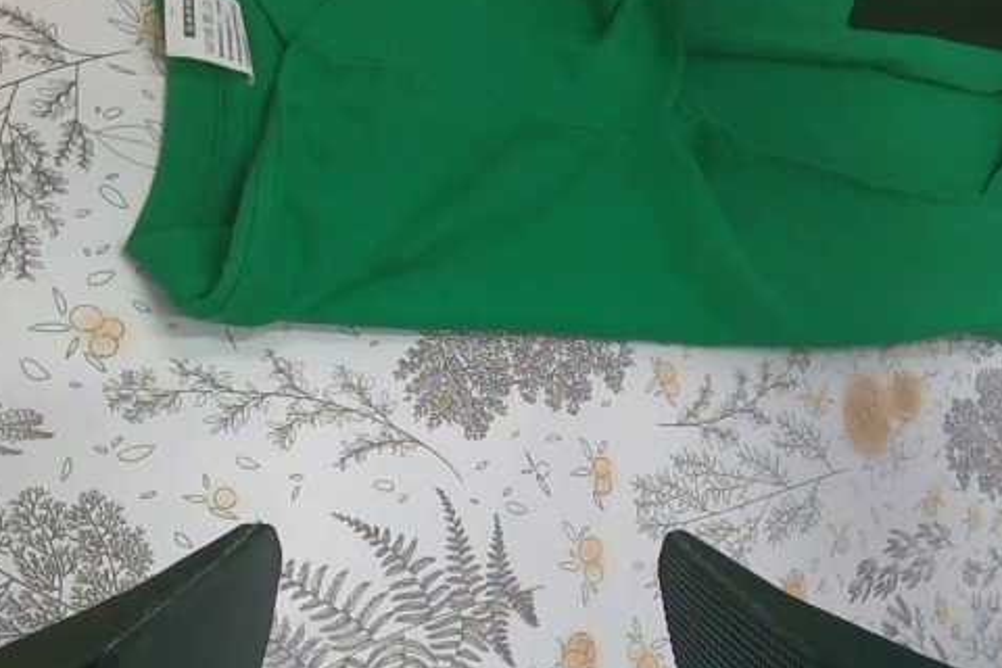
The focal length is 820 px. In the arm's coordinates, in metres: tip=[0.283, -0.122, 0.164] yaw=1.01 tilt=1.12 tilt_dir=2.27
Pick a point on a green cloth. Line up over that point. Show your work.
Green cloth: at (627, 138)
Going straight down, the gripper lands at: (232, 557)
Offset right in the picture ~ 0.158 m
Offset up in the picture ~ 0.185 m
Picture right, in the arm's axes = (cos(yaw), sin(yaw)) = (cos(1.01), sin(1.01)) = (0.532, 0.847)
Picture up, in the arm's axes = (-sin(yaw), cos(yaw)) = (-0.847, 0.532)
Move = offset right * picture right + offset up * picture up = 0.158 * (0.532, 0.847) + 0.185 * (-0.847, 0.532) = (-0.073, 0.232) m
New position = tip + move = (0.283, -0.122) + (-0.073, 0.232) = (0.210, 0.110) m
Length of the move = sqrt((-0.073)**2 + 0.232**2) = 0.243 m
Lined up before moving (within 0.02 m)? 0.243 >= 0.02, so no
